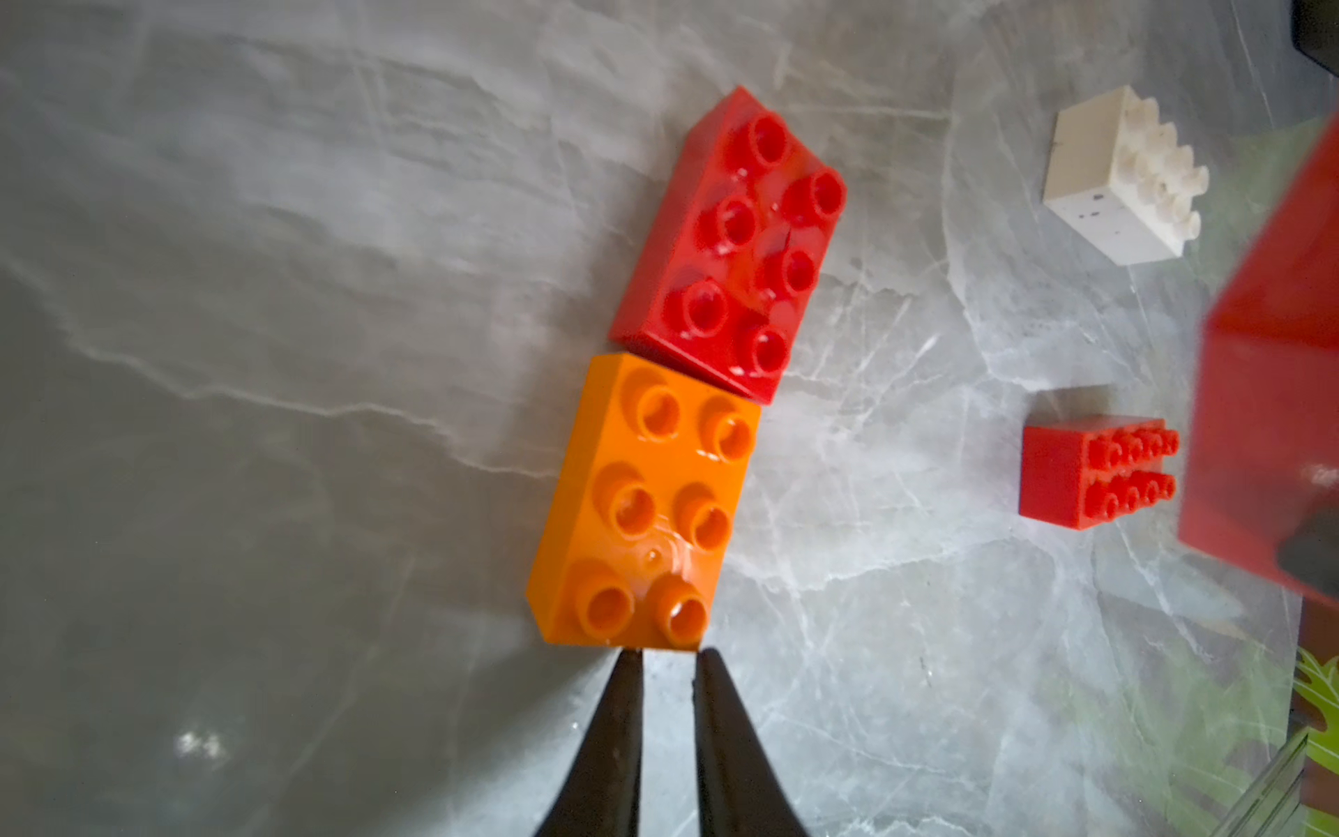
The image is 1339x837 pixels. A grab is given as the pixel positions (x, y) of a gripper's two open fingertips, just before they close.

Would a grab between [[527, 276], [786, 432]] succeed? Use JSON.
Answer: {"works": true}

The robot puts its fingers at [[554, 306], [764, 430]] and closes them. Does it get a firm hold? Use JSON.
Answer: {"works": true}

